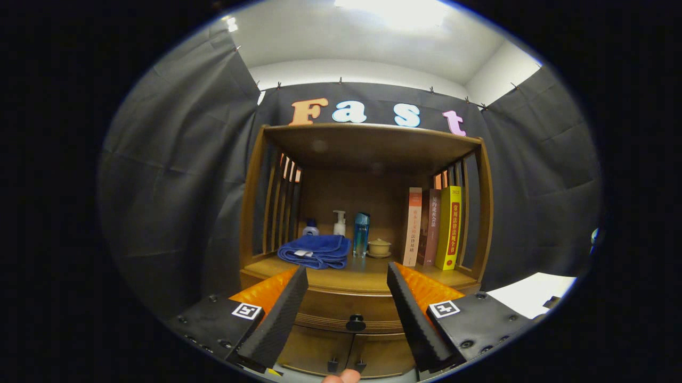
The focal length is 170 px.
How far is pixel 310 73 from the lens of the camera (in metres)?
1.57

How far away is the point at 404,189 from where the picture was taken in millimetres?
688

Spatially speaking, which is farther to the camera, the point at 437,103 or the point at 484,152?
the point at 437,103

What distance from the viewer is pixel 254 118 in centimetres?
111.3

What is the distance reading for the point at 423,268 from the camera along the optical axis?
44.9cm

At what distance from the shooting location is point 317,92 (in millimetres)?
1187

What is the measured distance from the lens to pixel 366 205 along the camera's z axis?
690 mm

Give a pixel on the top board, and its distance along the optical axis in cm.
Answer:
(367, 139), 42.0 cm

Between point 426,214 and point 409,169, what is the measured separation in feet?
0.74

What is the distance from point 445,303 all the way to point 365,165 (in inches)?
23.92

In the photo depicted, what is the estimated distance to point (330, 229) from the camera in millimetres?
687

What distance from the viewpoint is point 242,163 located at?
0.99m

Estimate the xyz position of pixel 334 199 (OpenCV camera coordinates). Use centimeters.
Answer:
(-5.0, 0.6, 70.5)

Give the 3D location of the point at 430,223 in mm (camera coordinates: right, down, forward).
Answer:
(255, 86, 486)

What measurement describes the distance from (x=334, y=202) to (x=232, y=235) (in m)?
0.71

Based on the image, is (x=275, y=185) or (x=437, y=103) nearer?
(x=275, y=185)

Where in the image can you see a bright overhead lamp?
(394,8)

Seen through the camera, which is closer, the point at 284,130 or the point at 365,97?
the point at 284,130

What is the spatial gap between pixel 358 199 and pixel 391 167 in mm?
198
